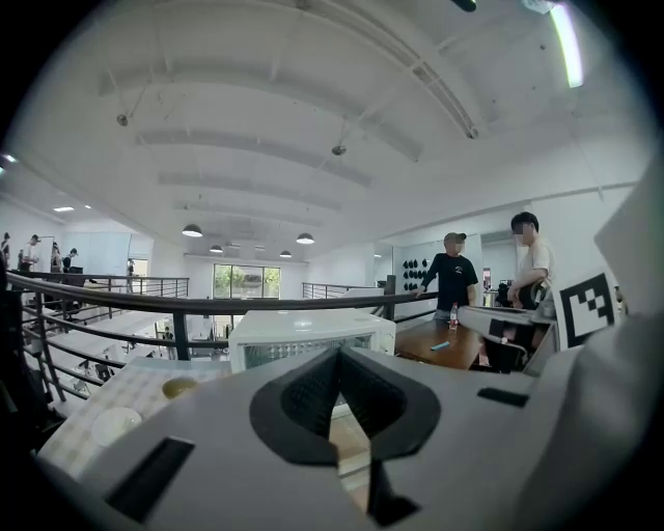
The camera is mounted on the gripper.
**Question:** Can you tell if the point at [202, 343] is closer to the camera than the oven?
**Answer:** No

